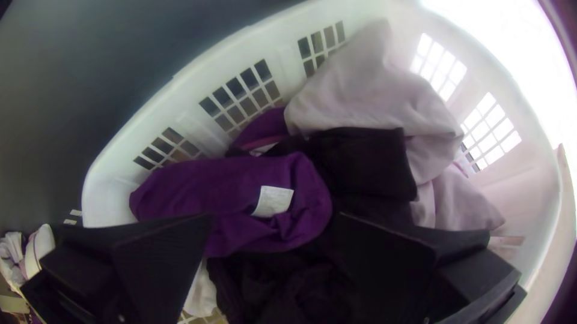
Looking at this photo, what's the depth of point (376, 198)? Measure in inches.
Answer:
Roughly 8.3 inches.
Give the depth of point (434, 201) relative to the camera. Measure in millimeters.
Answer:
Roughly 198 millimeters.
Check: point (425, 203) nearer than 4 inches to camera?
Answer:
Nope.
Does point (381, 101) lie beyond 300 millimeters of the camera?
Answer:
Nope.
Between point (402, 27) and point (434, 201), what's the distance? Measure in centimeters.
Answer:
Roughly 24.7 centimeters.
